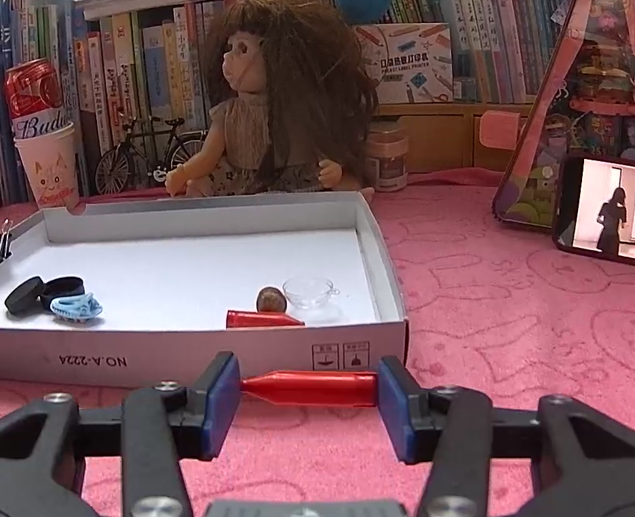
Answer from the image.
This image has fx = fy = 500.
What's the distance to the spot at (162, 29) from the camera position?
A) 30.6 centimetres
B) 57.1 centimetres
B)
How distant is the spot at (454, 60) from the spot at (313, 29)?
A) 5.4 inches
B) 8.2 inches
B)
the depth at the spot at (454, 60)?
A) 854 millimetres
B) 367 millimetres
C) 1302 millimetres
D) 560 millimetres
D)
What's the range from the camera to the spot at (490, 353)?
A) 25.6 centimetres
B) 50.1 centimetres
A)
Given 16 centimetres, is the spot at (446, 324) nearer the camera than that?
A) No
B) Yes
A)
